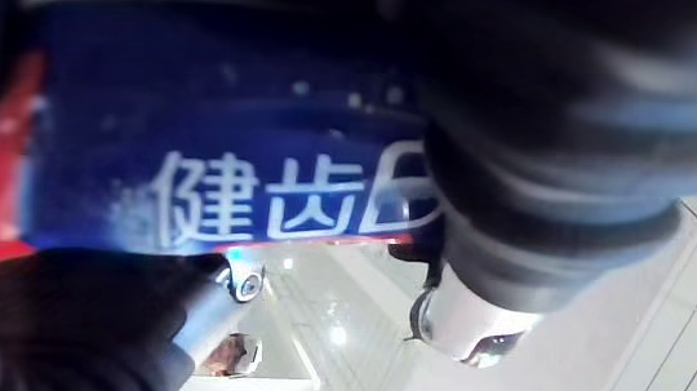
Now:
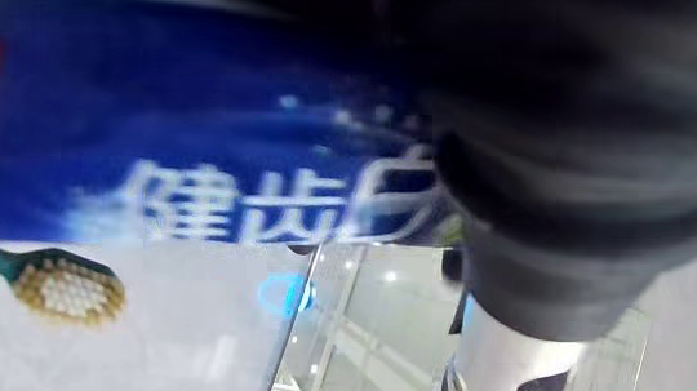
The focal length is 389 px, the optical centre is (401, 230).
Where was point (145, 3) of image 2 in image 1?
on the gripper
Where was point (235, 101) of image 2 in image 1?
on the gripper
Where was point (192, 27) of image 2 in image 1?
on the gripper
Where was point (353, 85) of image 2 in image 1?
on the gripper
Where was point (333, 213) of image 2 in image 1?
on the gripper
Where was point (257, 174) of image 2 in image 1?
on the gripper
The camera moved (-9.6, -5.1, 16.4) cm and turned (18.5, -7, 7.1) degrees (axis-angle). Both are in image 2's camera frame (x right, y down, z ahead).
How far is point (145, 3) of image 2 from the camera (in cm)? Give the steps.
In image 1: it moves with the camera, so can't triangulate
Estimated depth ≈ 6.0 cm
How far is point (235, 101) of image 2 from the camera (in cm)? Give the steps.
In image 1: it moves with the camera, so can't triangulate
Estimated depth ≈ 6.8 cm
